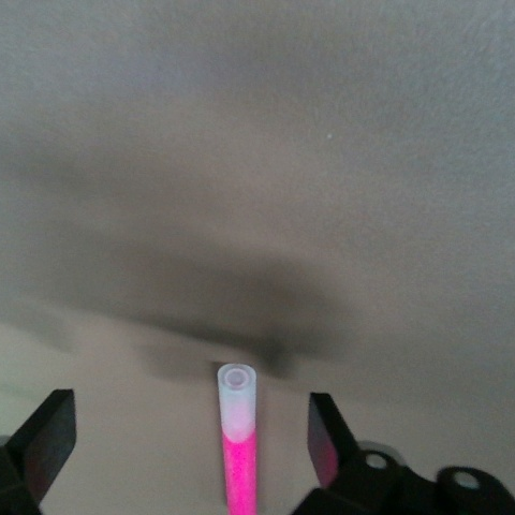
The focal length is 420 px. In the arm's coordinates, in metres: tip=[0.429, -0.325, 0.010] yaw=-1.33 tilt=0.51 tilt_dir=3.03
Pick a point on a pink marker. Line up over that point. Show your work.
Pink marker: pixel (236, 451)
Where the gripper would land: (203, 376)
Offset right in the image ≈ 0.016 m
Offset up in the image ≈ -0.041 m
Image right, in the arm's axes = (cos(yaw), sin(yaw)) = (cos(-1.33), sin(-1.33)) = (0.238, -0.971)
Image up, in the arm's axes = (-sin(yaw), cos(yaw)) = (0.971, 0.238)
Move = offset right × image right + offset up × image up = 0.016 × (0.238, -0.971) + (-0.041) × (0.971, 0.238) = (-0.036, -0.025) m
Goal = tip + move = (0.429, -0.325) + (-0.036, -0.025) = (0.393, -0.350) m
Distance to move = √((-0.036)² + (-0.025)²) = 0.044 m
Lined up before moving (within 0.02 m)? 0.044 ≥ 0.02, so no
